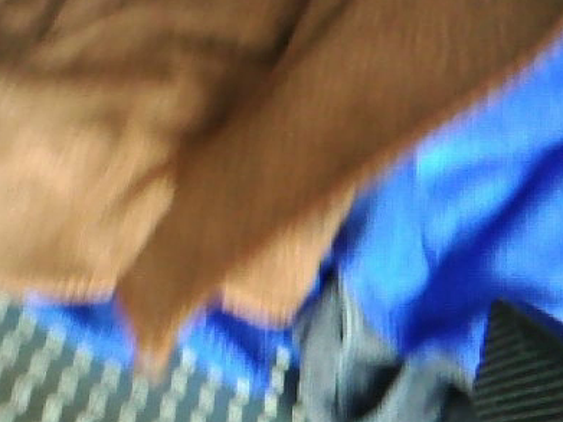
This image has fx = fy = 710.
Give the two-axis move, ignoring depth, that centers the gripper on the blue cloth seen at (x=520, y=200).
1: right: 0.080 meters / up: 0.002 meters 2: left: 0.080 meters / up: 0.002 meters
1
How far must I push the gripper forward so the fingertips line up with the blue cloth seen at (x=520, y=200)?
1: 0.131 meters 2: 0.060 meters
2
